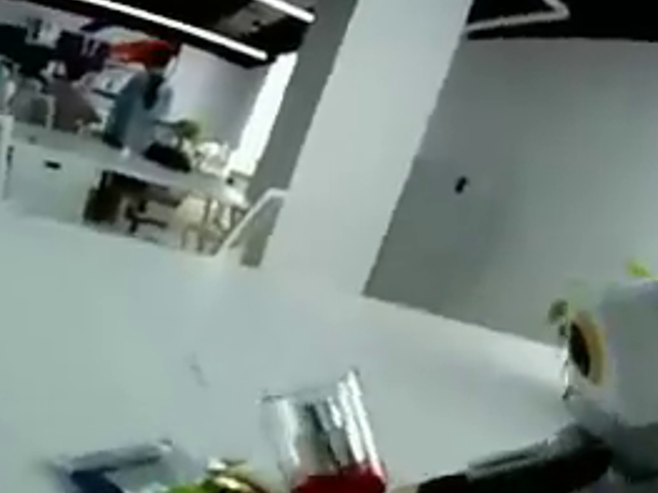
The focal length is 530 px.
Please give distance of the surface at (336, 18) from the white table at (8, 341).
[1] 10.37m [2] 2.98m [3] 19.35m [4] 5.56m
2

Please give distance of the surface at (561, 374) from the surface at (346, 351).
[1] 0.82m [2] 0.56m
1

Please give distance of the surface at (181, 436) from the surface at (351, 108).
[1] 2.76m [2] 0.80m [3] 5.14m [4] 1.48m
1

